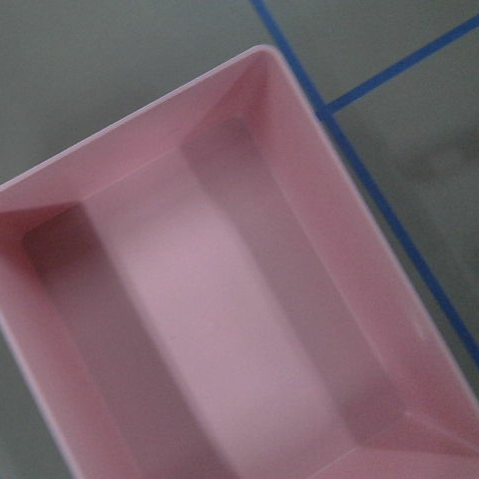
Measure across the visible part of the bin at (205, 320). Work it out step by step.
Physical span ≈ 26.1 cm
Edges: (54, 436), (391, 251)
Apparent span = √((391 - 54)² + (436 - 251)²) = 384 px
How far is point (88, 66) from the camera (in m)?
0.423
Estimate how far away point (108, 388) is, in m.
0.398
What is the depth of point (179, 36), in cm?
42.7
